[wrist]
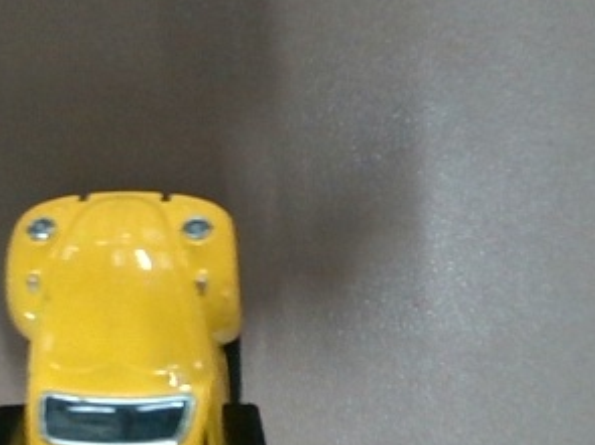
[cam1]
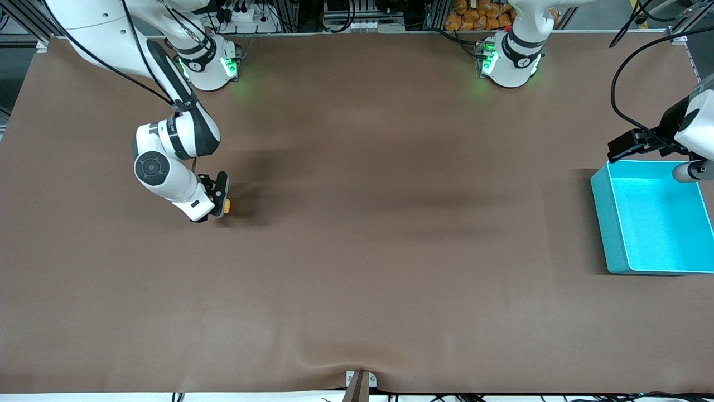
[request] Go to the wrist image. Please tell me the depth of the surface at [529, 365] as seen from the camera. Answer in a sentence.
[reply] The camera sees the surface at [529, 365] at a depth of 180 millimetres.
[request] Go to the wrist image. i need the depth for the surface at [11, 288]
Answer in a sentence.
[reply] The range from the camera to the surface at [11, 288] is 143 millimetres.
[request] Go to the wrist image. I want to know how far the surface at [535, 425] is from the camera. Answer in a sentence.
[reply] The camera is separated from the surface at [535, 425] by 184 millimetres.
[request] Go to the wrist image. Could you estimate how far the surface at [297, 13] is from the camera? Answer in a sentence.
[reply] In camera coordinates, the surface at [297, 13] has a depth of 156 millimetres.
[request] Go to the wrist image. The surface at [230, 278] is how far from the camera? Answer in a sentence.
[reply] The estimated depth of the surface at [230, 278] from the camera is 149 millimetres.
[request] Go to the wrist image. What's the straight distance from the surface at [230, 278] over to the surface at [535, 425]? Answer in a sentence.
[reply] The actual distance between the surface at [230, 278] and the surface at [535, 425] is close to 80 millimetres.
